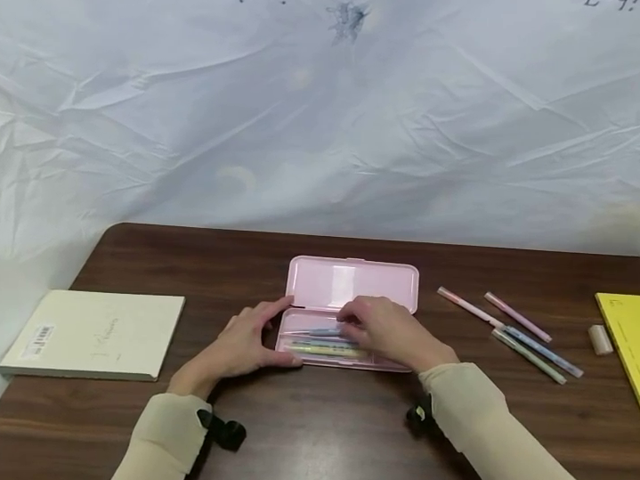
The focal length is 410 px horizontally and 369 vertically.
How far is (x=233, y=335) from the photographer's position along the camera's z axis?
54.2cm

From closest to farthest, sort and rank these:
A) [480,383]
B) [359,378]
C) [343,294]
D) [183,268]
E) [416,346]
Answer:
[480,383] < [416,346] < [359,378] < [343,294] < [183,268]

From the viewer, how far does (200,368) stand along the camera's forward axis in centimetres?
49.4

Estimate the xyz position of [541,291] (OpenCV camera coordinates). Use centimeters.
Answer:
(37.0, 9.6, 66.6)

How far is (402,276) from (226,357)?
0.928ft

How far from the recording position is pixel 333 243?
2.539 feet

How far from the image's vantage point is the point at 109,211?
72.7 centimetres

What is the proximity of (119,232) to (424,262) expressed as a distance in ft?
1.792

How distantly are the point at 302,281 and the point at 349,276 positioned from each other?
0.072 metres

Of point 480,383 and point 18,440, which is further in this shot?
point 18,440

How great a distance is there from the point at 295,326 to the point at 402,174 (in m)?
0.292

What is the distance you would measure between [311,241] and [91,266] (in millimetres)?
371

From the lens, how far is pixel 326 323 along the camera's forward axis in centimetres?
61.3

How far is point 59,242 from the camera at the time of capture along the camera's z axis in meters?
0.653

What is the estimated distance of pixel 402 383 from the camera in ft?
1.835

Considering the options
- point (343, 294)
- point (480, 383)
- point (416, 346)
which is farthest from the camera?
point (343, 294)

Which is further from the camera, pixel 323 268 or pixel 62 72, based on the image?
pixel 323 268

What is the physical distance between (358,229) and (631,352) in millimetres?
461

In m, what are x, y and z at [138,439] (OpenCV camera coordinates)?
(-0.195, 0.239, 0.451)

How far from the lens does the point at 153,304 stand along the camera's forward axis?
0.646 meters

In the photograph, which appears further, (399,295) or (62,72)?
(399,295)

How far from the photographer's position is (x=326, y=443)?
50.0cm

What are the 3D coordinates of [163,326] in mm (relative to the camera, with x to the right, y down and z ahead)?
(-228, 142, 616)
